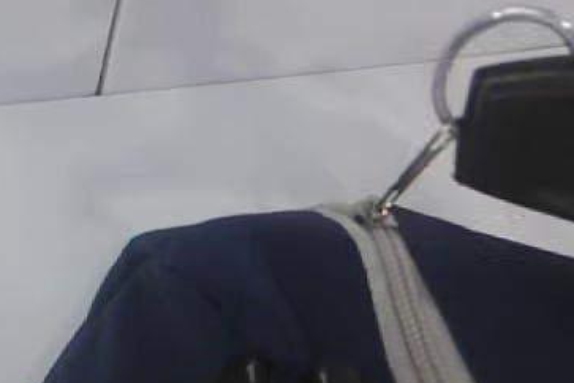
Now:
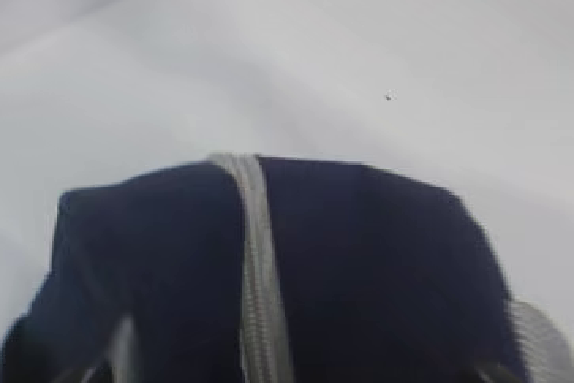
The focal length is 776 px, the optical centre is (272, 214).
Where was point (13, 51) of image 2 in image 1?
[213, 78]
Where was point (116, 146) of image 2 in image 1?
[281, 202]
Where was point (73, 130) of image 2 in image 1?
[246, 172]
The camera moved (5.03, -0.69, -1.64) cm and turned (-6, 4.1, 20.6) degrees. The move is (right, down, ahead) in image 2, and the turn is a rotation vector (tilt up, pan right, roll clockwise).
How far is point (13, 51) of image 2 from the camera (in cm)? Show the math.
Same point in image 1: (213, 78)
Lens distortion: small
Without the rotation = (213, 78) rotated by (6, -4.1, -20.6) degrees = (95, 33)
Disparity in x = 95 - 13 = 82 px
Pixels from centre = 95 - 272 = -177 px
Depth = (focal length * move right - pixels from centre * move ahead) / disparity = (776 * 5.03 - (-177) * (-1.64)) / 82 = (3903.28 - 290.28) / 82 = 3613 / 82 = 44.1 cm
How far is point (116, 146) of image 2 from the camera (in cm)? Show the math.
Same point in image 1: (281, 202)
Lens distortion: small
Without the rotation = (281, 202) rotated by (6, -4.1, -20.6) degrees = (207, 129)
Disparity in x = 207 - 116 = 91 px
Pixels from centre = 207 - 272 = -65 px
Depth = (focal length * move right - pixels from centre * move ahead) / disparity = (776 * 5.03 - (-65) * (-1.64)) / 91 = (3903.28 - 106.6) / 91 = 3796.68 / 91 = 41.7 cm
